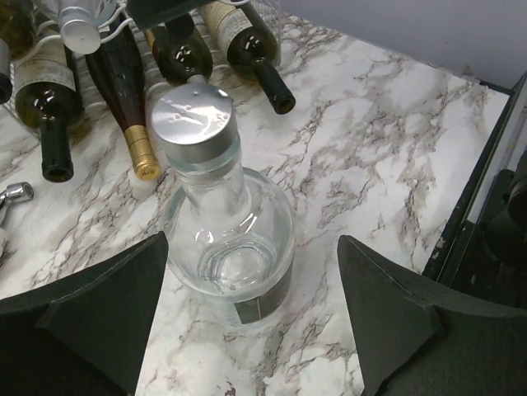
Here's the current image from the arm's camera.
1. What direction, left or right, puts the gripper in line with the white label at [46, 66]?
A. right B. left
B
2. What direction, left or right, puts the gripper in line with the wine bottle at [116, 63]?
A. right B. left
B
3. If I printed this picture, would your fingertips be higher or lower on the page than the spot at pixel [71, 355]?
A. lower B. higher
B
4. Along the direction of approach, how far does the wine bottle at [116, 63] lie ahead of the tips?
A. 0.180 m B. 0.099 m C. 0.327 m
C
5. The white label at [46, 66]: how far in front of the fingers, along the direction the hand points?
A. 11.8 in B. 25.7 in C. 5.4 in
A
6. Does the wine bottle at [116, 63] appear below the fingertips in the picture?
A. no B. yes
A
